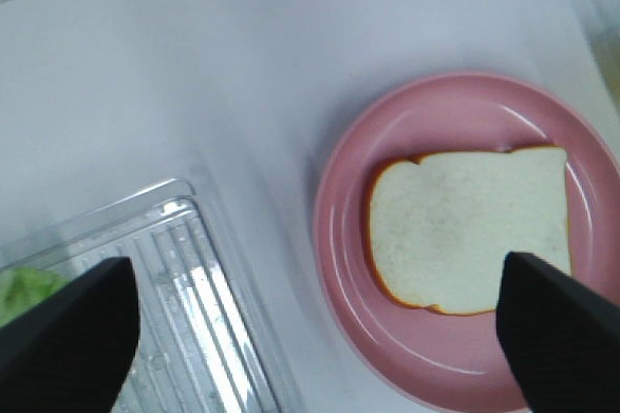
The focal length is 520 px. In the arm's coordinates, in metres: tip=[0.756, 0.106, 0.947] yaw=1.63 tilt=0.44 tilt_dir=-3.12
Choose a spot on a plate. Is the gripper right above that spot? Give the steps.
Plate: at (447, 361)
Spot straight below the gripper: (303, 229)
Error right in the image ~ 0.093 m
Error up in the image ~ -0.082 m
Image right, in the arm's axes = (cos(yaw), sin(yaw)) = (cos(1.63), sin(1.63)) = (-0.059, 0.998)
Image up, in the arm's axes = (-sin(yaw), cos(yaw)) = (-0.998, -0.059)
Move = error right * image right + error up * image up = 0.093 * (-0.059, 0.998) + (-0.082) * (-0.998, -0.059) = (0.076, 0.098) m
Target = tip + move = (0.756, 0.106) + (0.076, 0.098) = (0.832, 0.204) m
Length of the move = sqrt(0.076**2 + 0.098**2) = 0.124 m
Lined up (within 0.02 m)? 0.124 >= 0.02, so no
